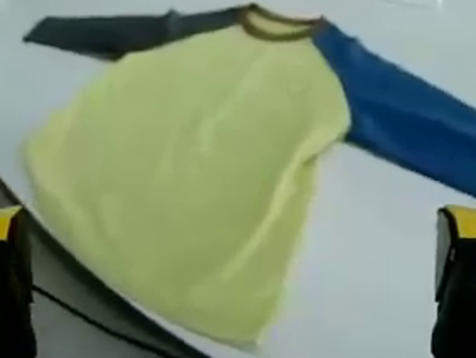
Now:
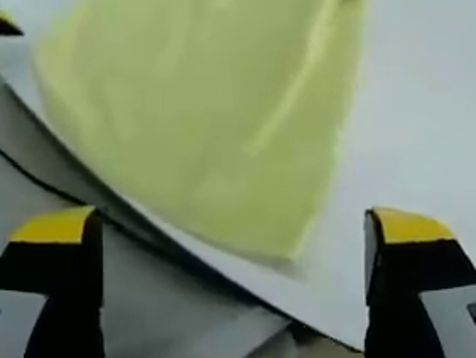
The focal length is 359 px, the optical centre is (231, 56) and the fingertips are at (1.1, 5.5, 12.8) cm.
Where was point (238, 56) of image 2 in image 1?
[219, 197]
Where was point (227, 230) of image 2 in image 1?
[202, 321]
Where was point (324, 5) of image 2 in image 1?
[290, 170]
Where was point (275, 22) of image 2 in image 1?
[250, 175]
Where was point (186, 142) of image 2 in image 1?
[171, 255]
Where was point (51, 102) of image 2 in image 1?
[42, 196]
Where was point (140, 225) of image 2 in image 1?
[124, 314]
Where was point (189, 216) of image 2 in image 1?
[172, 310]
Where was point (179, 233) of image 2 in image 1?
[161, 319]
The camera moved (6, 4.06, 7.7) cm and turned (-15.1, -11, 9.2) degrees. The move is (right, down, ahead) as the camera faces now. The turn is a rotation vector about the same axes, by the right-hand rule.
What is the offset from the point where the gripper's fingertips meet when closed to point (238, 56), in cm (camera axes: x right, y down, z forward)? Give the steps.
In image 1: (219, 197)
Lens distortion: small
Corrected for the turn = (219, 197) rotated by (15.1, 11, -9.2) degrees = (301, 92)
Shift in x = 301 - 238 = 63 px
Pixels from centre = 301 - 231 = 70 px
Depth = (focal length × move right - pixels from centre × move ahead) / shift = (359 × 6 - 70 × 7.7) / 63 = (2154 - 539) / 63 = 1615 / 63 = 25.6 cm
Right of the camera = (x - centre x) × depth / focal length = (238 - 231) × 25.6 / 359 = 0.5 cm
Down from the camera = (y - centre y) × depth / focal length = (56 - 56) × 25.6 / 359 = 0.0 cm
From the fingertips = (right, down, depth) - fingertips = (0.5, 0.0, 25.6) - (1.1, 5.5, 12.8) = (-0.6, -5.5, 12.8) cm
Would the fingertips close on that exact spot? no
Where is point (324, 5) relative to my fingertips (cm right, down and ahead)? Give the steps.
In image 1: (290, 170)
Lens distortion: too large to triangulate
Estimated depth ≈ 24.2 cm
Right of the camera ≈ 6.5 cm
Down from the camera ≈ -3.5 cm
From the fingertips = (right, down, depth) - fingertips = (6.5, -3.5, 24.2) - (1.1, 5.5, 12.8) = (5.4, -9.0, 11.4) cm
Would the fingertips close on that exact spot? no
